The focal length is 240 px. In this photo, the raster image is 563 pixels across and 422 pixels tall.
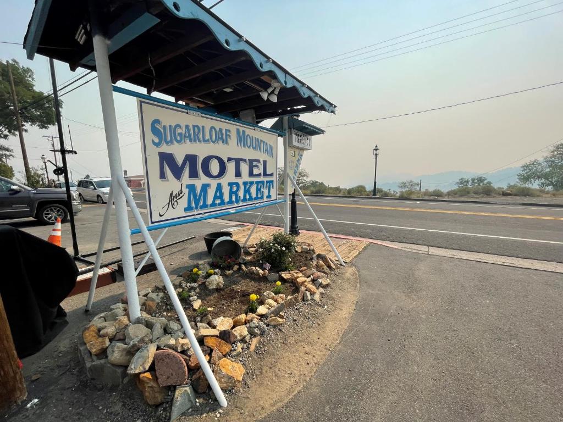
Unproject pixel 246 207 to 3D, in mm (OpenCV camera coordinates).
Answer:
(-519, -53, 3604)

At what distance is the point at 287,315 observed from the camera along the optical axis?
2.69 metres

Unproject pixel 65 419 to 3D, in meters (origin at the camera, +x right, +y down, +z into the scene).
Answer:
(-1.43, 1.38, 1.61)

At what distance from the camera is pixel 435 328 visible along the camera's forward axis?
2574 millimetres

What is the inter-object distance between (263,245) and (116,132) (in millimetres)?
2469

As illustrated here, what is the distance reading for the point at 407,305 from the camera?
9.93 feet

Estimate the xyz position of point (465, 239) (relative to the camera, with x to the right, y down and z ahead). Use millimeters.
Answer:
(4432, 696, 5836)

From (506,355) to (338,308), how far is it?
5.07 ft

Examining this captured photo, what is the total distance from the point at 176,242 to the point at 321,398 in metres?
4.98

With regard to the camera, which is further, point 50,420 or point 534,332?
point 534,332

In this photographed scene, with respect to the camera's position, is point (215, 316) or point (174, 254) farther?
point (174, 254)

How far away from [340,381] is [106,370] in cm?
180

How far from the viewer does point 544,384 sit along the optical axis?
1841 millimetres

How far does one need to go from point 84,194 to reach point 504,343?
72.6 ft

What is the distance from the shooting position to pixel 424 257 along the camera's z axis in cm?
466

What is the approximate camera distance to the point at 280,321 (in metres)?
2.52

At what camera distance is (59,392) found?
5.98 feet

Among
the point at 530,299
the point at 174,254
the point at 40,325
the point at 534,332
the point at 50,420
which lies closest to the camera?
the point at 50,420

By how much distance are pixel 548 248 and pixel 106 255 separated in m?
9.28

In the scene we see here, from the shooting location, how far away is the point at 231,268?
3.80m

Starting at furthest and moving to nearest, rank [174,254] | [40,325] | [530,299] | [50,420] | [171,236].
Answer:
[171,236]
[174,254]
[530,299]
[40,325]
[50,420]

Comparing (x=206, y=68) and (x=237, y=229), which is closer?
(x=206, y=68)

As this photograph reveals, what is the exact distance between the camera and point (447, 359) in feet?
7.01
